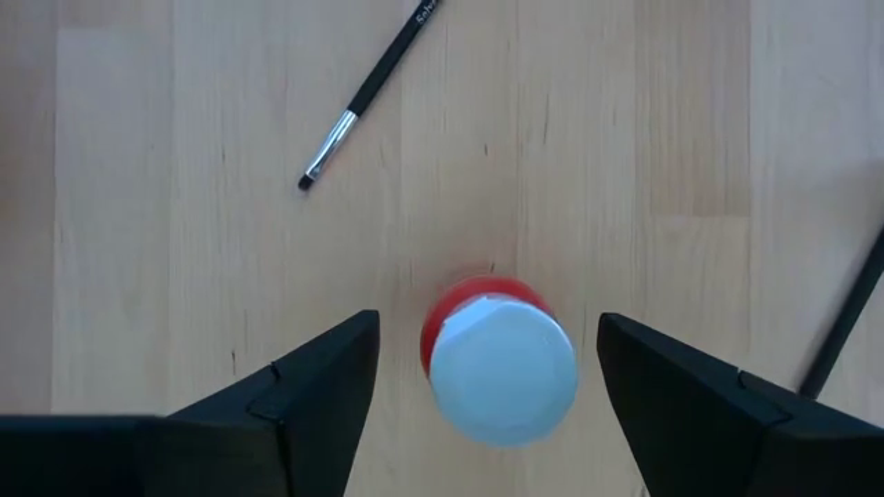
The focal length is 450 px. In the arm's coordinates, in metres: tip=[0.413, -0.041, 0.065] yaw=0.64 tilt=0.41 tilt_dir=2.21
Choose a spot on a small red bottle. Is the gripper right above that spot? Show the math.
Small red bottle: pixel (491, 362)
Spot straight below the gripper: (487, 330)
Error right in the picture: about -0.002 m
Error up in the picture: about -0.002 m
Picture right, in the arm's axes = (cos(yaw), sin(yaw)) = (cos(0.64), sin(0.64)) = (0.802, 0.597)
Picture up, in the arm's axes = (-sin(yaw), cos(yaw)) = (-0.597, 0.802)
Move = error right * picture right + error up * picture up = -0.002 * (0.802, 0.597) + (-0.002) * (-0.597, 0.802) = (0.000, -0.003) m
New position = tip + move = (0.413, -0.041) + (0.000, -0.003) = (0.413, -0.044) m
Length of the move = sqrt(0.000^2 + (-0.003)^2) = 0.003 m
Lined up (within 0.02 m)? 0.003 < 0.02, so yes
